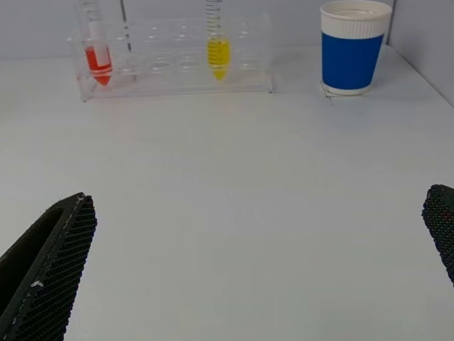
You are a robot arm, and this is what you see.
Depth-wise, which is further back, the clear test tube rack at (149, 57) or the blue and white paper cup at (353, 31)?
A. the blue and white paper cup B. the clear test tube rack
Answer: B.
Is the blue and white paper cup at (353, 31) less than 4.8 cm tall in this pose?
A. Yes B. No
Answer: B.
